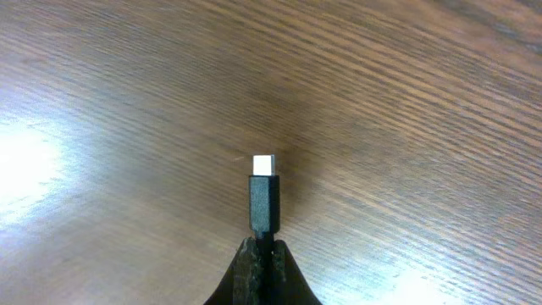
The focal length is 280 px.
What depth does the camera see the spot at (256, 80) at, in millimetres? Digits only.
97
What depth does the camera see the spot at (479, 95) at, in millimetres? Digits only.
96
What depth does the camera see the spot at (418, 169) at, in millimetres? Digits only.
101
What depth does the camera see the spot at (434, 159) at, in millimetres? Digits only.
100
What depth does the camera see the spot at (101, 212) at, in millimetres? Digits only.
108
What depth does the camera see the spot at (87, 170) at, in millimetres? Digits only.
105
